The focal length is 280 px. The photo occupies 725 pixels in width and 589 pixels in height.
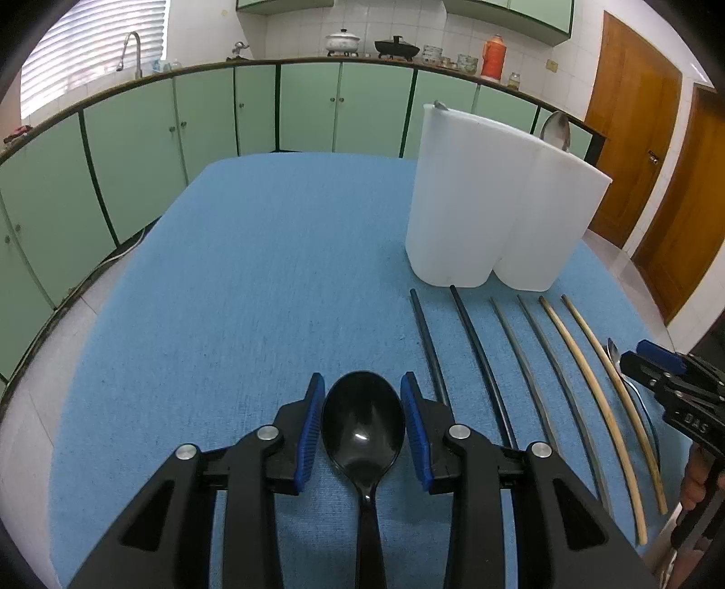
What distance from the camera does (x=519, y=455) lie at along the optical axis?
6.8 cm

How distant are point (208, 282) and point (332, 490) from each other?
0.160 m

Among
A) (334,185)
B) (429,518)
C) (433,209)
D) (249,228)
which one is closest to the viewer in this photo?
(429,518)

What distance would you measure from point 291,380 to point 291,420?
0.177 ft

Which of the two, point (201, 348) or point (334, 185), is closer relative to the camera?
point (201, 348)

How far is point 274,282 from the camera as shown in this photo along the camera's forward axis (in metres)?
0.187

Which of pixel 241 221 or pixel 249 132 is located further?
pixel 249 132

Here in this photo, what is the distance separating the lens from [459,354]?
0.532 feet

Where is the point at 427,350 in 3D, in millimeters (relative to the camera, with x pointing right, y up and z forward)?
(39, -25, 160)

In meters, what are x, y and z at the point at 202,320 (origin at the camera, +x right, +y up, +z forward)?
(-0.103, -0.008, 0.158)

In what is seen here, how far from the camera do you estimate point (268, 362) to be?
0.145 meters

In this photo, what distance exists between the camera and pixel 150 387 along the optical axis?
12.2 centimetres

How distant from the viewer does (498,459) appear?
68 mm

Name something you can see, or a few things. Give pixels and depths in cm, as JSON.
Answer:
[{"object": "rounded spoon", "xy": [362, 426], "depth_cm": 10.7}, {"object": "blue cloth table", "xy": [254, 290], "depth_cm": 18.0}]

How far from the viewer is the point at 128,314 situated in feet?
0.497

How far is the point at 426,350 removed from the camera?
0.161 m

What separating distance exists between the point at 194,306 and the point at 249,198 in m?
0.159

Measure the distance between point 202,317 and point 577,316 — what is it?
0.300 meters
